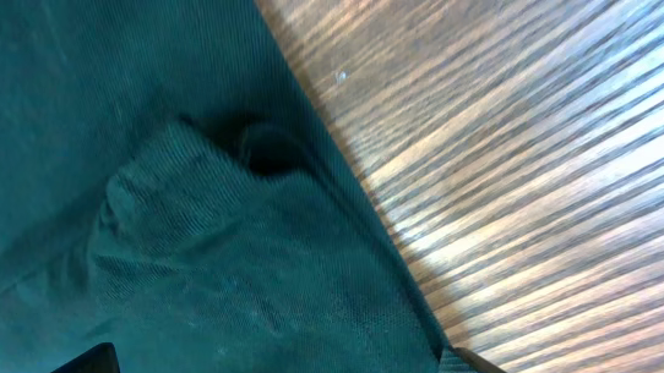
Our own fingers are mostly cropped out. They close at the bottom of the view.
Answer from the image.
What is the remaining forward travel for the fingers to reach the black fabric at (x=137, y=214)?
41mm
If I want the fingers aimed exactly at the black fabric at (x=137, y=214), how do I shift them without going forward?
left: 47mm, then up: 21mm
